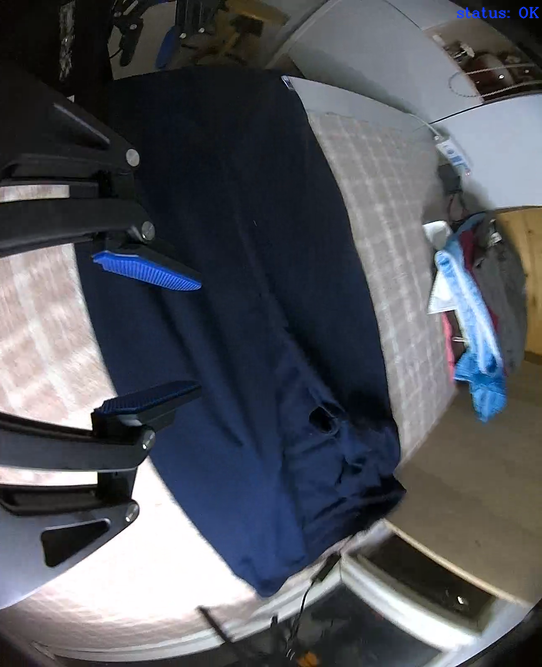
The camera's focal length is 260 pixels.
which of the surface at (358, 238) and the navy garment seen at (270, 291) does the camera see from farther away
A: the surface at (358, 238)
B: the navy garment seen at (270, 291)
A

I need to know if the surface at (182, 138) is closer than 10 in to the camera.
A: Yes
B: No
A

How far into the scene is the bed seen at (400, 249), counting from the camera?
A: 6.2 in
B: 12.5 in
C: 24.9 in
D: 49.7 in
B

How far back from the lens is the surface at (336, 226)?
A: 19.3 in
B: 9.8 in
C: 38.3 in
B

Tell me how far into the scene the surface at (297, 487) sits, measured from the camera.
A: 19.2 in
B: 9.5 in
B

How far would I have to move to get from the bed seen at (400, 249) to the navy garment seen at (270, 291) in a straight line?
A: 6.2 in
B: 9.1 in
B

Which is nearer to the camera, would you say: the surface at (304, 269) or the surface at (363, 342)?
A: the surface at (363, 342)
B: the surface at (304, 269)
B

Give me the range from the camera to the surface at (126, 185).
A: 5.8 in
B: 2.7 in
B

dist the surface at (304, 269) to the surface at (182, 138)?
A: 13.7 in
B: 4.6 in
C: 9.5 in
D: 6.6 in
D

